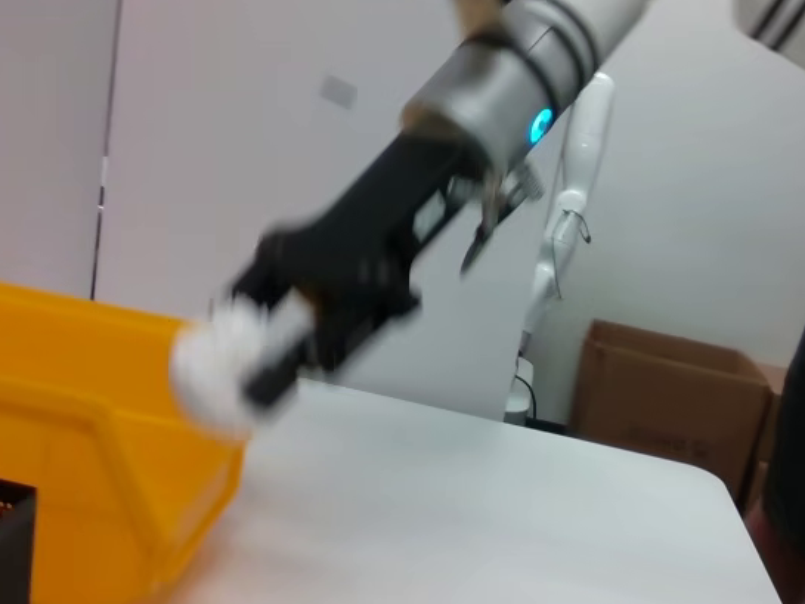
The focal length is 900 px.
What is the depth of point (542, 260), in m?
2.175
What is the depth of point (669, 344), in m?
2.726
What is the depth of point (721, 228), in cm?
265.4
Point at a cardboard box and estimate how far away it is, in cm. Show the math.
Position in the image: (656, 395)
Edge pixels: (577, 374), (757, 431)
Apparent size = √((757 - 577)² + (431 - 374)²) = 189 px
Actual size ≈ 50.7 cm
Distance = focal length × actual size / apparent size = 900 × 50.7 / 189 = 241.4 cm
